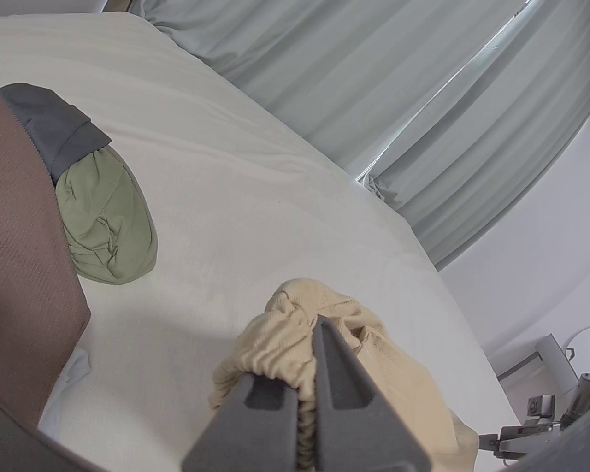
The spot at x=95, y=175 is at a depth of 18.5 centimeters.
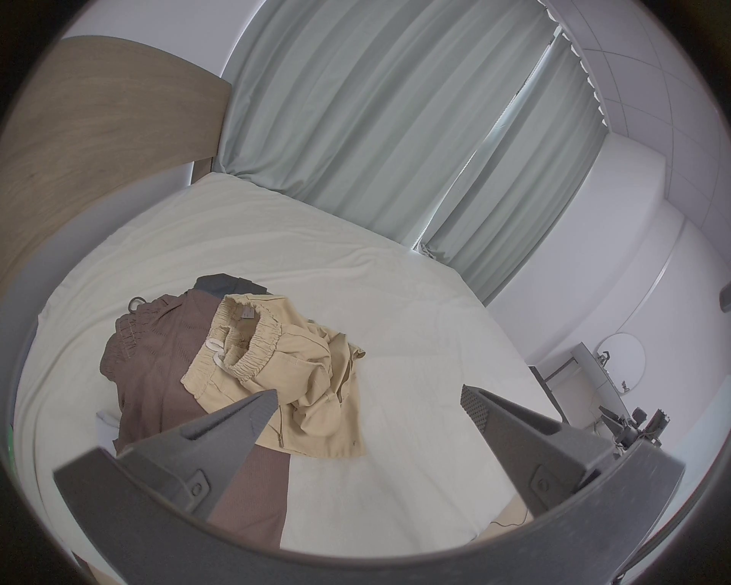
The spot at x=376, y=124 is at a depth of 87.4 centimeters.
